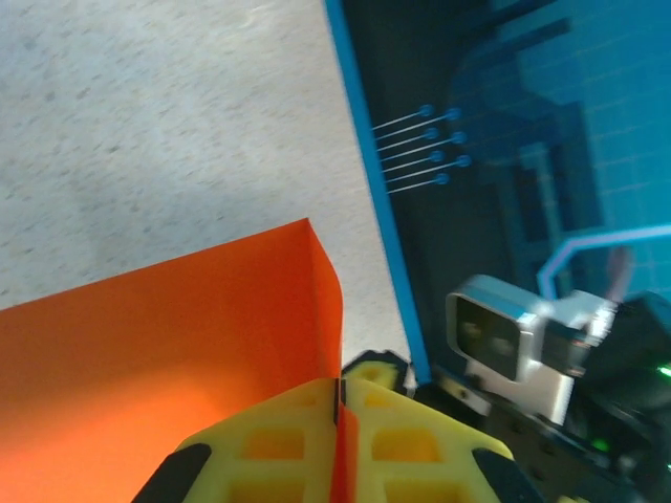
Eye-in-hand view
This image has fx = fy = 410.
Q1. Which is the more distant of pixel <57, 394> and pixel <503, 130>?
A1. pixel <503, 130>

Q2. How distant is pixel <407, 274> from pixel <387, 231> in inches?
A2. 3.8

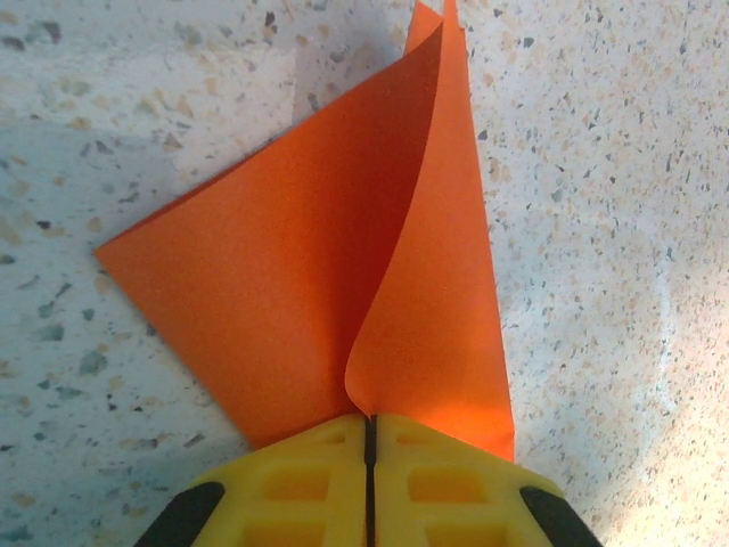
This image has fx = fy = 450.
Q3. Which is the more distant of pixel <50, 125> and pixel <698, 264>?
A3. pixel <698, 264>

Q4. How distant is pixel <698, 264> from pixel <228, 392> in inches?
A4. 7.4

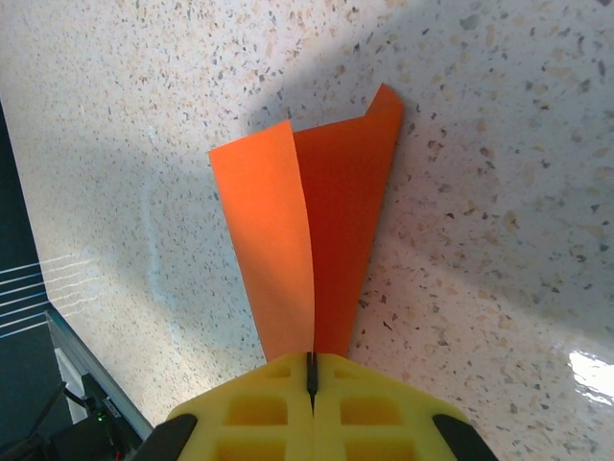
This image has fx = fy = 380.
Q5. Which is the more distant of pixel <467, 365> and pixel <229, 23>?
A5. pixel <229, 23>

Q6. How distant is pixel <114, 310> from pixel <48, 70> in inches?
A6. 9.2

